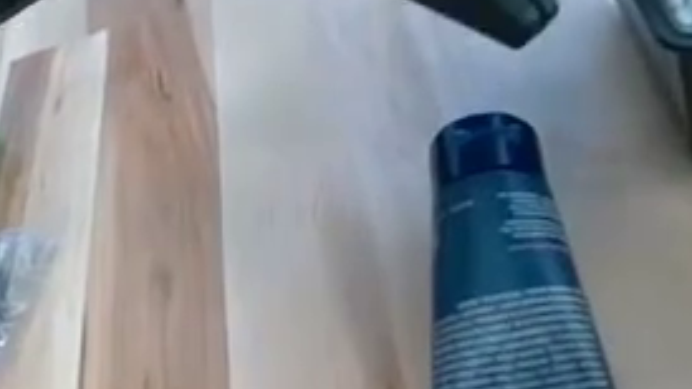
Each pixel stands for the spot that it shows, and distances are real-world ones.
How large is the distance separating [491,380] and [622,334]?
1.44 inches

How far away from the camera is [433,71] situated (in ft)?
0.901

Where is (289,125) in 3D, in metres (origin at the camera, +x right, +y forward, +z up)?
(-0.018, 0.278, 0.022)

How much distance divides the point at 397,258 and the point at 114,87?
15.3 cm

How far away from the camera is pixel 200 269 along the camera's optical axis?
0.796 ft

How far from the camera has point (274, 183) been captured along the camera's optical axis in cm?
26.0

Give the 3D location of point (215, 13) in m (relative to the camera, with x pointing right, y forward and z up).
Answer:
(-0.050, 0.339, 0.070)

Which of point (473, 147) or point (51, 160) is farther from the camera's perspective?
point (51, 160)

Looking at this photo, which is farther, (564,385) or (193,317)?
(193,317)

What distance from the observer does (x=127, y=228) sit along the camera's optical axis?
0.265m

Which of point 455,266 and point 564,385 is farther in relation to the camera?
point 455,266

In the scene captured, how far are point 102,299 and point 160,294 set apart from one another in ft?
0.062

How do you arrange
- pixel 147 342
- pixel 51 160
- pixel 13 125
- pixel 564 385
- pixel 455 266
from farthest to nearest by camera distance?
pixel 13 125 > pixel 51 160 > pixel 147 342 > pixel 455 266 > pixel 564 385

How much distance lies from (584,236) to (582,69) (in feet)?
0.220

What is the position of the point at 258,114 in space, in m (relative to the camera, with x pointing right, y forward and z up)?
(-0.029, 0.285, 0.026)

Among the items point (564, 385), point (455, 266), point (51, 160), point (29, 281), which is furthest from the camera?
point (51, 160)

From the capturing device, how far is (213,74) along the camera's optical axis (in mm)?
310

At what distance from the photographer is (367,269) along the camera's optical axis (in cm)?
22.4

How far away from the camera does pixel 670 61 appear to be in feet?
0.594

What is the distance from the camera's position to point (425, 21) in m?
0.295

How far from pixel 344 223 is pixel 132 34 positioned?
154 millimetres

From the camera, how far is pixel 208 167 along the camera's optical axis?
273mm

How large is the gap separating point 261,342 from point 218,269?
3.3cm
